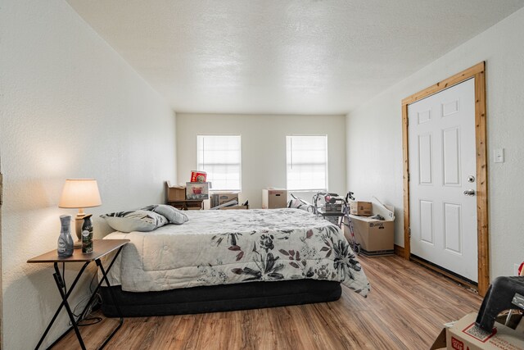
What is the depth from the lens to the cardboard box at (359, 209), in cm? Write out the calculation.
Opposite edges: (350, 208), (372, 208)
Physical size parallel to the image plane ≈ 38.7 cm
Size in pixels = 372 - 350 = 22 px
Focal length ≈ 250 px
Depth = focal length · physical size / size in pixels = 250 · 38.7 / 22 = 439.8 cm
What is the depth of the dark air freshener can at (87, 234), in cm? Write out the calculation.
Opposite edges: (87, 214), (87, 254)
Physical size parallel to the image plane ≈ 26.8 cm
Size in pixels = 254 - 214 = 40 px
Depth = focal length · physical size / size in pixels = 250 · 26.8 / 40 = 167.5 cm
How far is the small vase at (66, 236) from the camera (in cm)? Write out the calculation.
Opposite edges: (66, 214), (65, 258)
Physical size parallel to the image plane ≈ 28.2 cm
Size in pixels = √((66 - 65)² + (258 - 214)²) = 44 px
Depth = focal length · physical size / size in pixels = 250 · 28.2 / 44 = 160.2 cm
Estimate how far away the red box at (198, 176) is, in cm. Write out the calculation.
Opposite edges: (190, 176), (206, 176)
Physical size parallel to the image plane ≈ 30.4 cm
Size in pixels = 206 - 190 = 16 px
Depth = focal length · physical size / size in pixels = 250 · 30.4 / 16 = 475.0 cm
